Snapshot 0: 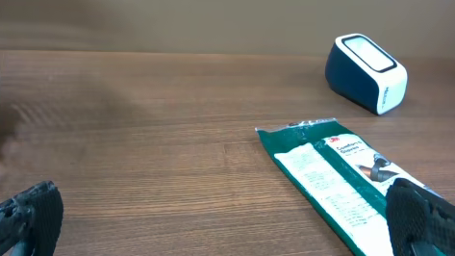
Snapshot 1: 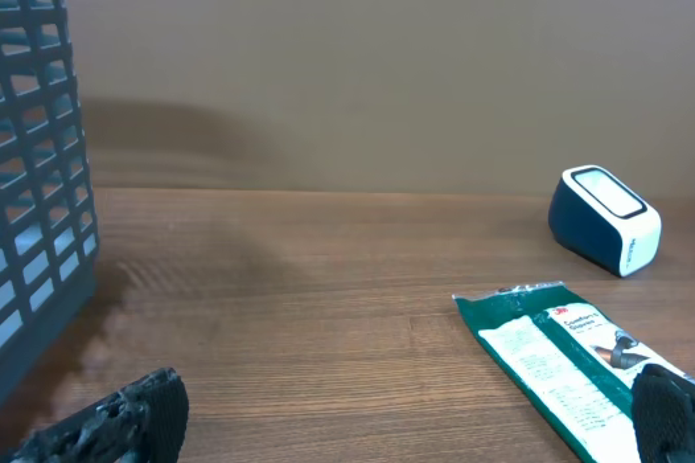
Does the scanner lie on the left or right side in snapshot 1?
right
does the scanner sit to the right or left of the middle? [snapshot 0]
right
